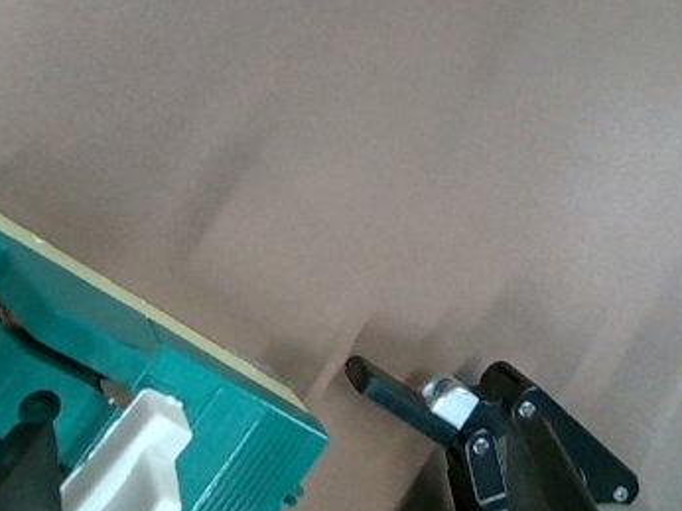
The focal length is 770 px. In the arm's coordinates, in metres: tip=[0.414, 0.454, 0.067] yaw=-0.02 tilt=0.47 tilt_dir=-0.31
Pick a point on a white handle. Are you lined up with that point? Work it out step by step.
White handle: pixel (115, 492)
Where the gripper would land: (187, 302)
Error right in the picture: about -0.035 m
Error up in the picture: about -0.007 m
Picture right, in the arm's axes = (cos(yaw), sin(yaw)) = (cos(-0.02), sin(-0.02)) = (1.000, -0.020)
Picture up, in the arm's axes = (-sin(yaw), cos(yaw)) = (0.020, 1.000)
Move = error right * picture right + error up * picture up = -0.035 * (1.000, -0.020) + (-0.007) * (0.020, 1.000) = (-0.035, -0.006) m
Target = tip + move = (0.414, 0.454) + (-0.035, -0.006) = (0.379, 0.448) m
Length of the move = sqrt((-0.035)^2 + (-0.006)^2) = 0.036 m
Lined up (within 0.02 m)? 0.036 >= 0.02, so no
